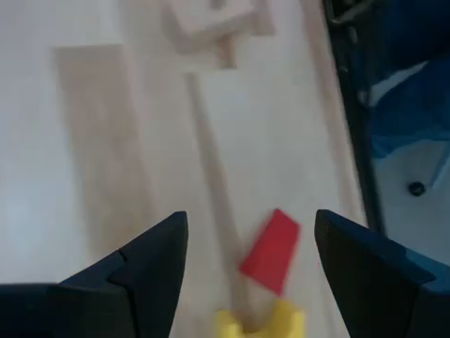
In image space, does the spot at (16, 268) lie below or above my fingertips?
Below.
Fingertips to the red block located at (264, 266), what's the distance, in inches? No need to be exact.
roughly 5 in
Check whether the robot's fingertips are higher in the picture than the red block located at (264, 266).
Yep.
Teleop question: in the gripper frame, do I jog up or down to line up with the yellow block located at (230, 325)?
Down.
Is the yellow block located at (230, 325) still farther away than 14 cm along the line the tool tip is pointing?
Nope.
